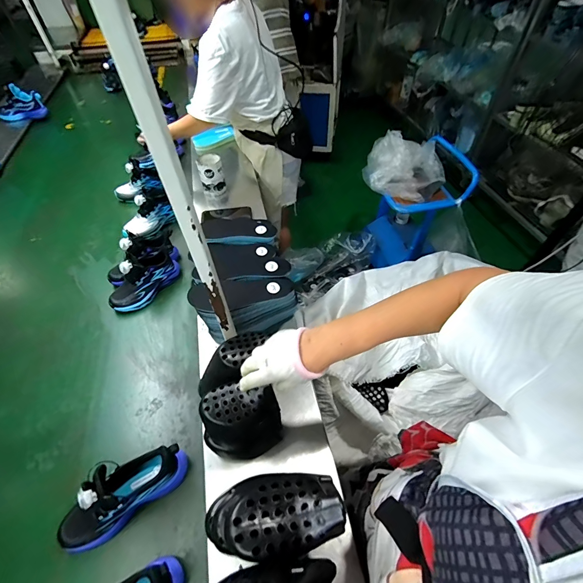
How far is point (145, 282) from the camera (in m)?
0.805
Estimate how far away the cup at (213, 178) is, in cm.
112.1
